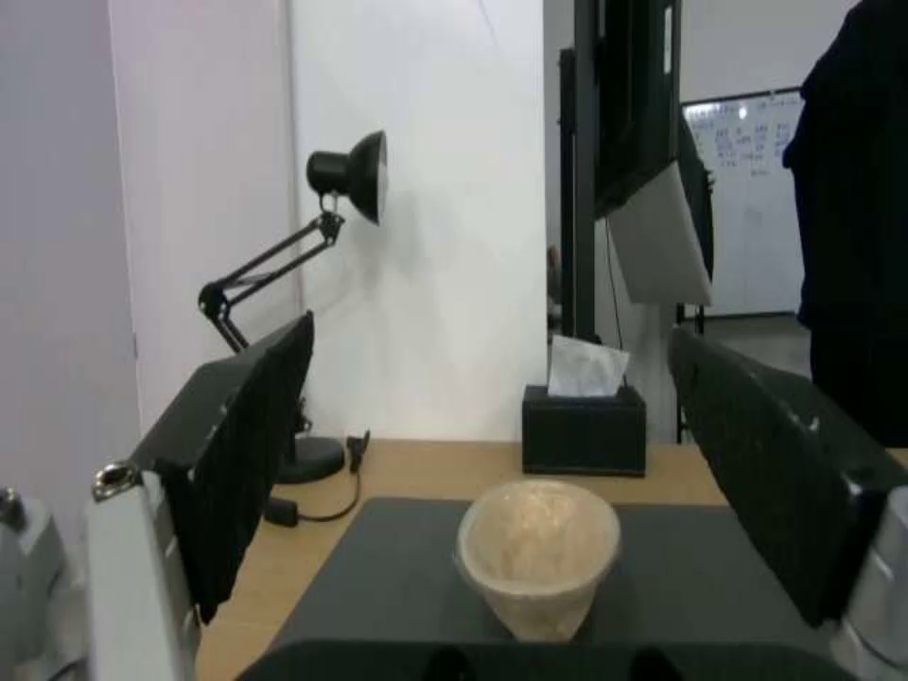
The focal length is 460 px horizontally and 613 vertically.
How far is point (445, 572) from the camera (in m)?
0.528
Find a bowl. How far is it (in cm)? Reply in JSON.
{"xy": [538, 549], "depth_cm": 50.9}
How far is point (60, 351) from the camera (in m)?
0.880
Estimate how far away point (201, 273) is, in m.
1.025
